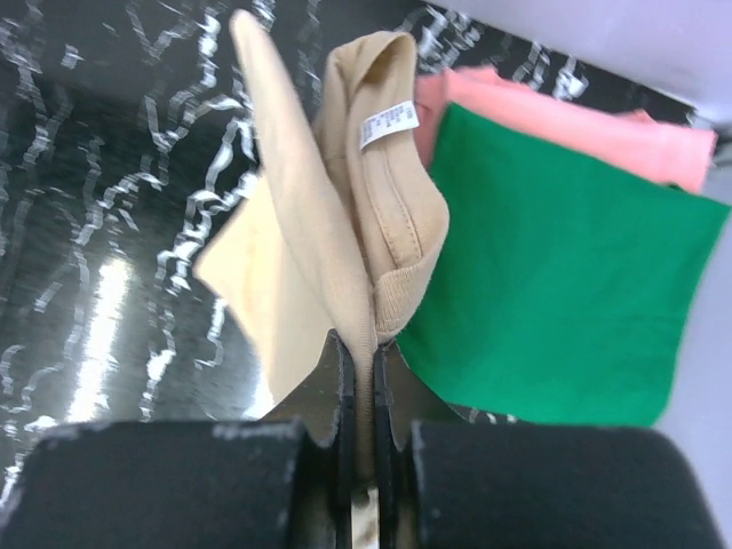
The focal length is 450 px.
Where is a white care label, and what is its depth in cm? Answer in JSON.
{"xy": [397, 119], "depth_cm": 15.1}
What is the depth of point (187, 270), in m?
0.357
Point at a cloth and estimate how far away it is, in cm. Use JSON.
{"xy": [550, 319], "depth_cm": 30.2}
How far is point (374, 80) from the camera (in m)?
0.163
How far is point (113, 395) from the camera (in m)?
0.359
